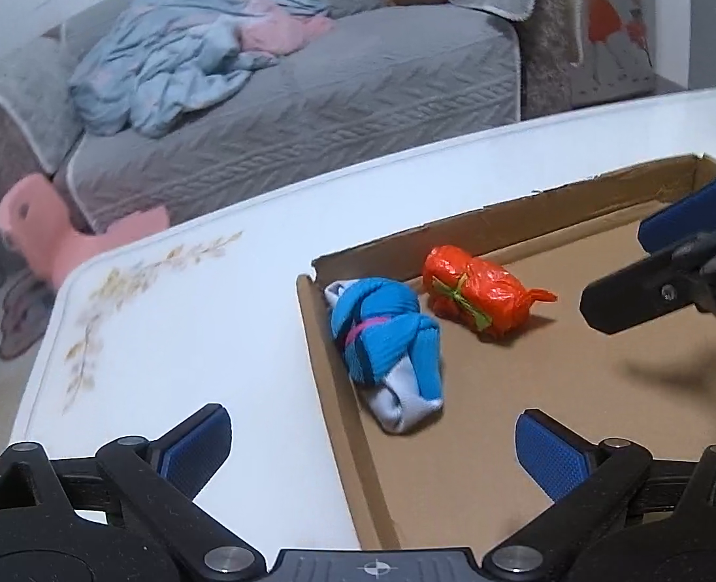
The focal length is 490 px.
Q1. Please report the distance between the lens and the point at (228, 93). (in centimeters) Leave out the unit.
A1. 105.4

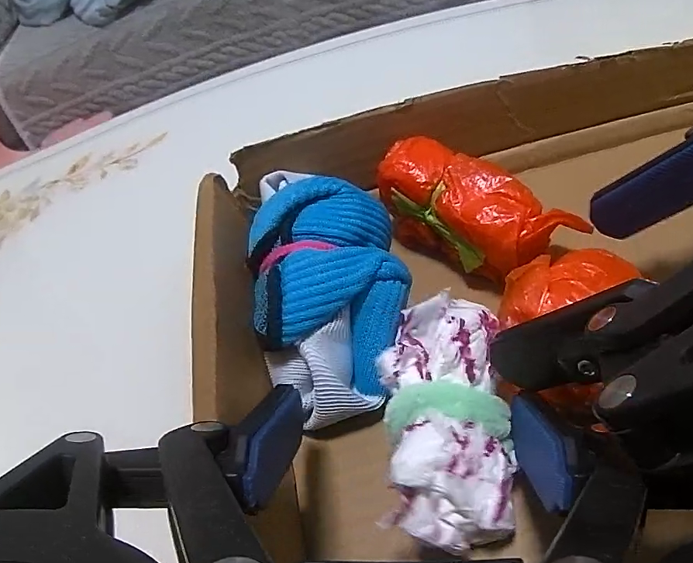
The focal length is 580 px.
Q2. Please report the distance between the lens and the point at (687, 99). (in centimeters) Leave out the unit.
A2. 23.8

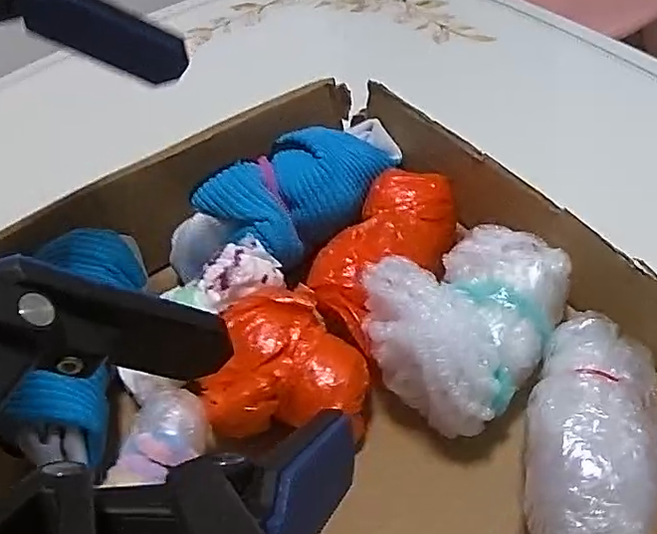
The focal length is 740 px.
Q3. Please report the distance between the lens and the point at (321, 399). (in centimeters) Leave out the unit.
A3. 22.3

